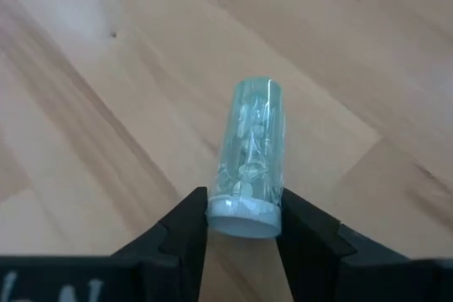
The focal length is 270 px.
Looking at the picture, what's the actual width of the green medicine bottle (centimeters)?
2.5

Tell me how far into the scene the green medicine bottle sits, measured from the camera. Use centimeters.
10.2

